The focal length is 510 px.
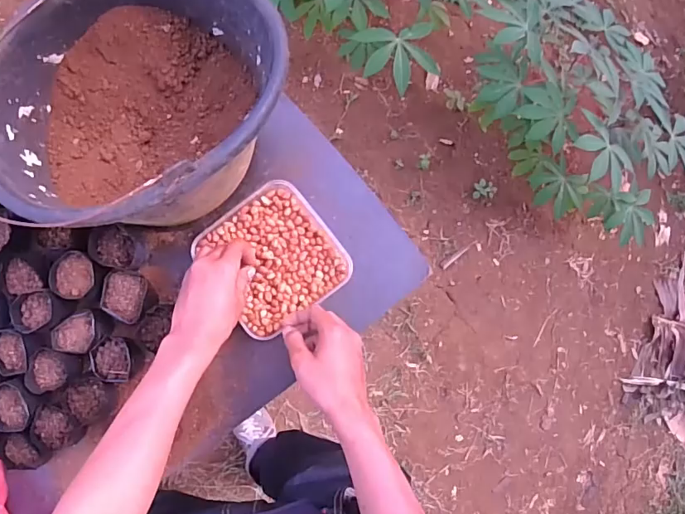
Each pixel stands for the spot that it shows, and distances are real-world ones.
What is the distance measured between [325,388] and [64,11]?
0.490 meters

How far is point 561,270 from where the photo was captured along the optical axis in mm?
1533

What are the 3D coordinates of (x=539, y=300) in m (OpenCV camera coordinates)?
(0.623, 0.110, 1.511)

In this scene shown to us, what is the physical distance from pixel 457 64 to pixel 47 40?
1.318 m

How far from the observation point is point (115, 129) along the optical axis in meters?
0.560

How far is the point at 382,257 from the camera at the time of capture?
63.1 cm

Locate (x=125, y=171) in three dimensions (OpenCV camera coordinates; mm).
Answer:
(-239, -103, 536)

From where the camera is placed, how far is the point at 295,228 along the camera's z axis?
621 mm

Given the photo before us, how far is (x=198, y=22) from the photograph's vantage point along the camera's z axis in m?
0.548

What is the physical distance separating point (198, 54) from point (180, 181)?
0.786 ft

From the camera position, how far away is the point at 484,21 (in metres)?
1.547

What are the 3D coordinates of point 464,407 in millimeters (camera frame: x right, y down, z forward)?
(377, 426, 1443)

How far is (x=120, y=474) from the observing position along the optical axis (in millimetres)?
343

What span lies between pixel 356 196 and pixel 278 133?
134mm

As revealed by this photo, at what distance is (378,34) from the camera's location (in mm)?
1178

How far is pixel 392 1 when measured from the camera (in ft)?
4.897

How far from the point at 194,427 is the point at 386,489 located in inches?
11.07

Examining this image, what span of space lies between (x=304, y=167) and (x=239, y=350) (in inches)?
9.86
